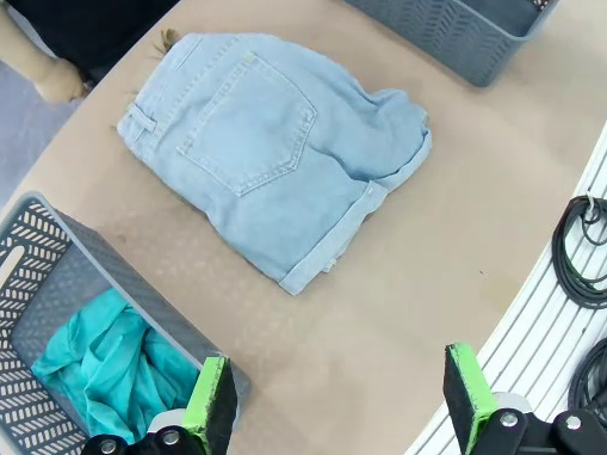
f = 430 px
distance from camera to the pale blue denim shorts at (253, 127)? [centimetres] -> Along the camera's viewing axis, the pale blue denim shorts at (253, 127) is 41.9 cm out.
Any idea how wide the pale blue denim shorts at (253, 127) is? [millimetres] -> The span of the pale blue denim shorts at (253, 127) from edge to edge is 207 mm.
